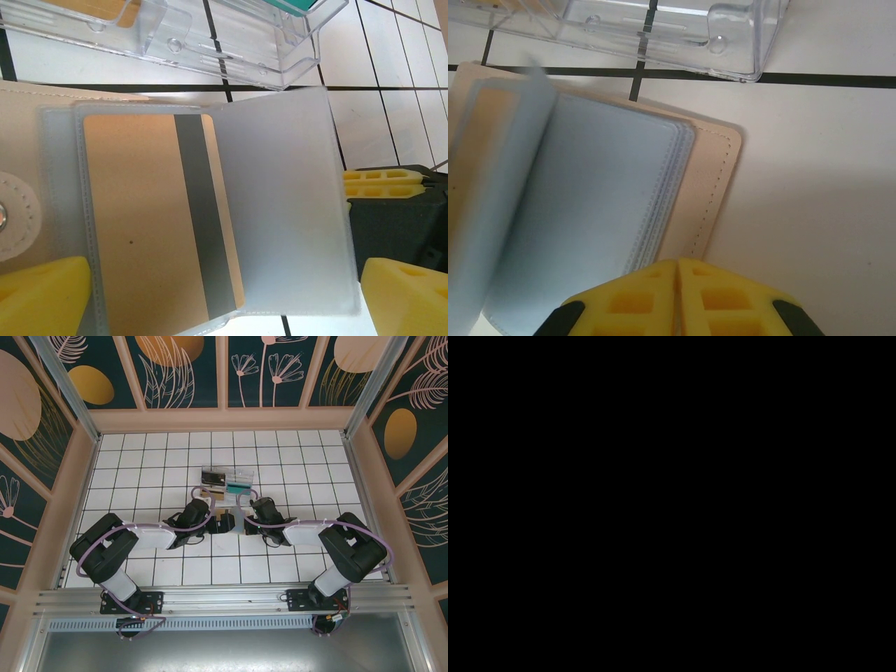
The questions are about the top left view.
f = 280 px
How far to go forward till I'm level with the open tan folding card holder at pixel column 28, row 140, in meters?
Roughly 0.023 meters ahead of the tips.

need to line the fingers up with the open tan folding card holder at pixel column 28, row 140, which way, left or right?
Left, I think.

